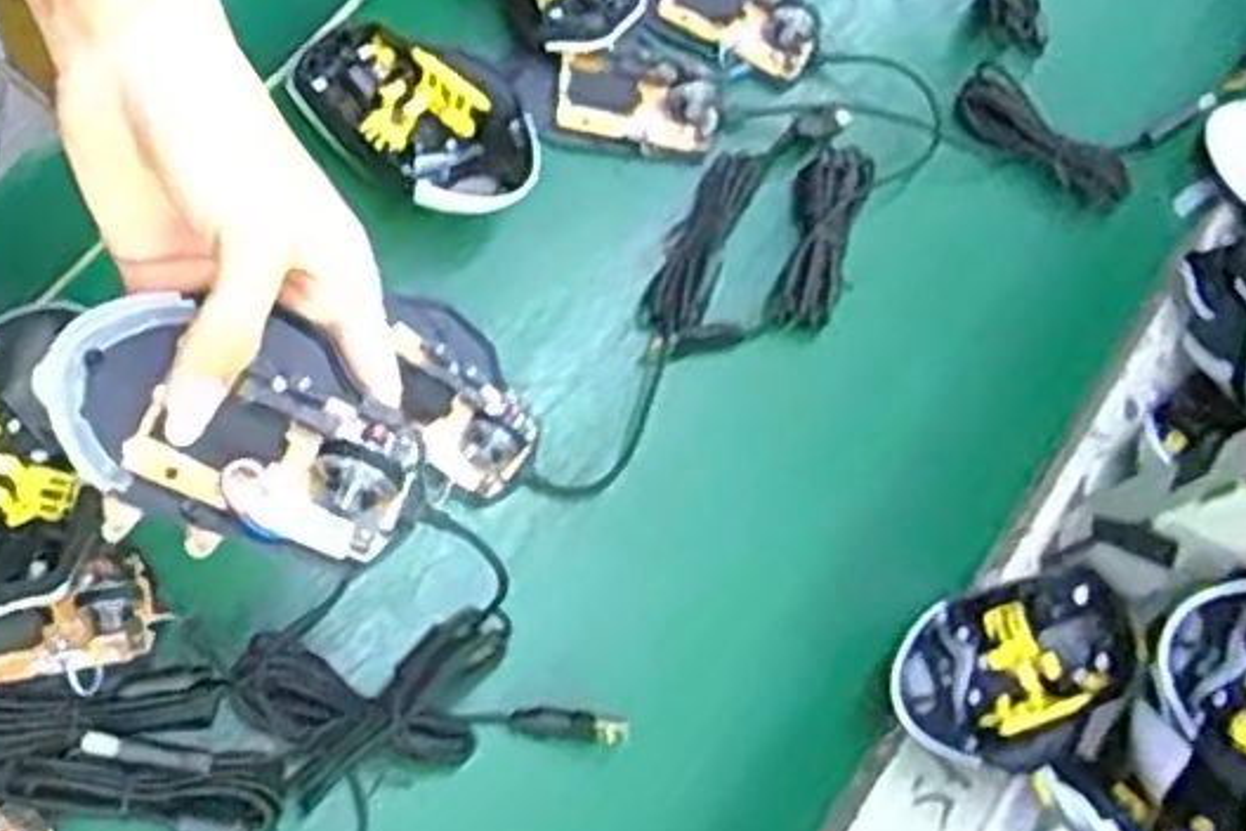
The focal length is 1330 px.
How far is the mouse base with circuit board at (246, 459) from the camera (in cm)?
39.3
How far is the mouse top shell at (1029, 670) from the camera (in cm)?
57.6
